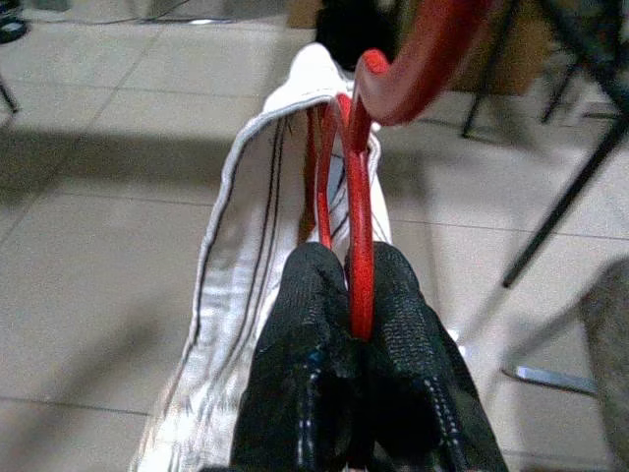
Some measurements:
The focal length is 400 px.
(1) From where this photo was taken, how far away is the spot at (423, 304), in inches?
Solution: 2.7in
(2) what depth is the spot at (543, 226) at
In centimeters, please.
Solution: 78.1cm
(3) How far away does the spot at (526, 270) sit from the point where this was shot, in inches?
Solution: 37.1in
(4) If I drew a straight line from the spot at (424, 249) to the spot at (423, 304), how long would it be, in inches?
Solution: 37.0in
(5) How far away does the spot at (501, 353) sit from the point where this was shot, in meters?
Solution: 0.819m
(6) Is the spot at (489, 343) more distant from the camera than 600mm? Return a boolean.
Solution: true
